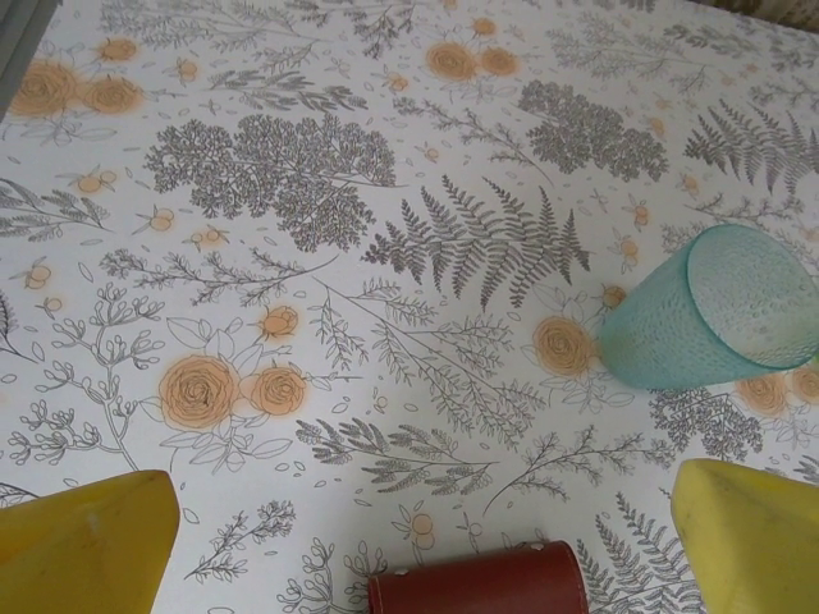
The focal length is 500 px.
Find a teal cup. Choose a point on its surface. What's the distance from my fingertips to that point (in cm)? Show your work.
Where the fingertips would meet: pixel (423, 490), depth ≈ 9.4 cm
Teal cup: pixel (726, 312), depth ≈ 28.0 cm
Forward = object depth - fingertip depth = 28.0 - 9.4 = 18.6 cm
Right of the fingertips ≈ 17.5 cm
Down from the fingertips ≈ -3.2 cm
Total distance = √(forward² + right² + down²) = √(18.6² + 17.5² + (-3.2)²) = 25.7 cm
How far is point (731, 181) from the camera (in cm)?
40.8
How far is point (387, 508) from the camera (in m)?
0.261
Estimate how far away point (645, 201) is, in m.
0.380
